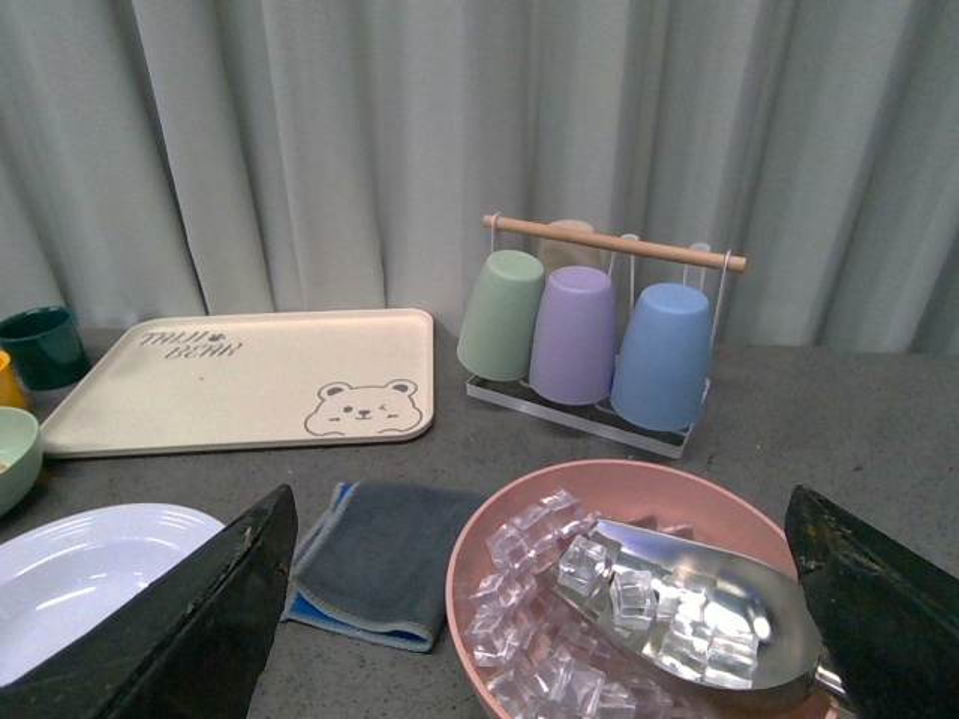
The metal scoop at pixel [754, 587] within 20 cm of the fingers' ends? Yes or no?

No

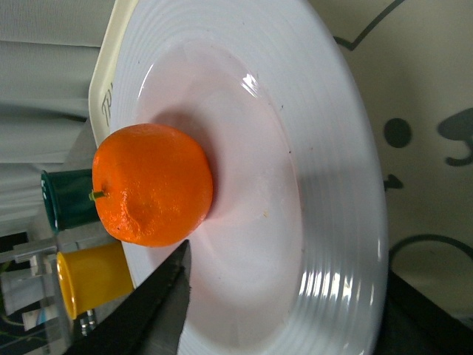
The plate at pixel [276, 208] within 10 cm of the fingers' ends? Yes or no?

Yes

